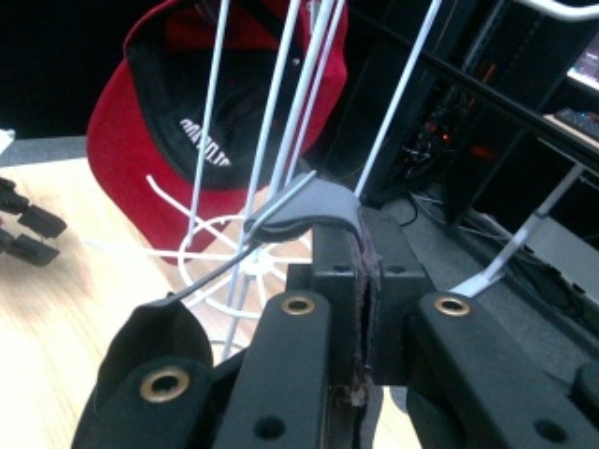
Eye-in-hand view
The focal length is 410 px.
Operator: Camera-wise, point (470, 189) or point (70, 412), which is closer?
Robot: Point (70, 412)
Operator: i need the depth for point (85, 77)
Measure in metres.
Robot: 1.3m
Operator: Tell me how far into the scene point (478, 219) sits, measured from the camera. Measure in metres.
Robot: 2.1m
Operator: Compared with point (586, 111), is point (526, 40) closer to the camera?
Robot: No
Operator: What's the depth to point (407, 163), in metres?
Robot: 1.9m
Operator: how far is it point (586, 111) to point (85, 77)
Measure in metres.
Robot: 1.7m
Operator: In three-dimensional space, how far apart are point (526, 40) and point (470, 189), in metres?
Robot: 0.7m
